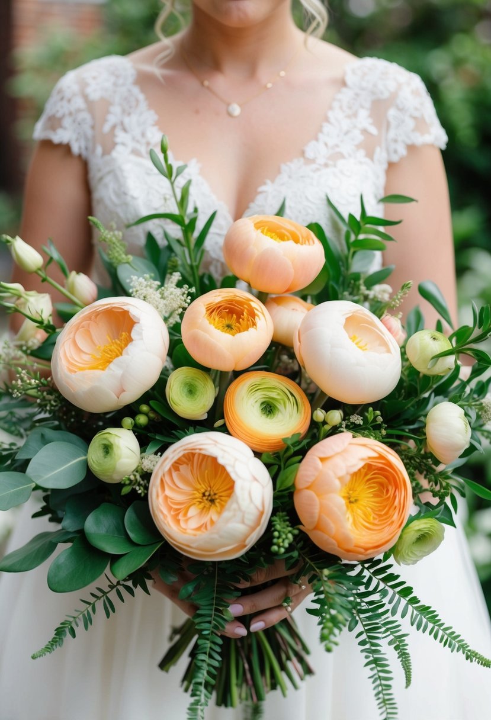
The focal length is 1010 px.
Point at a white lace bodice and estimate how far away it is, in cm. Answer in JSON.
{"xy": [301, 182], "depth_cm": 104.8}
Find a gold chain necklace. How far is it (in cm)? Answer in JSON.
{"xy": [234, 105], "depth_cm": 109.5}
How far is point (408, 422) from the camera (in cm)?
83.6
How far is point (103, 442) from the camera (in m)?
0.773
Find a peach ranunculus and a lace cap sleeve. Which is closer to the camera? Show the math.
Peach ranunculus: pixel (352, 496), depth ≈ 75.1 cm
Lace cap sleeve: pixel (411, 117), depth ≈ 107.7 cm
Compare the depths: 75.1 < 107.7
Closer to the camera: peach ranunculus
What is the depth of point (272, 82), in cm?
110.8
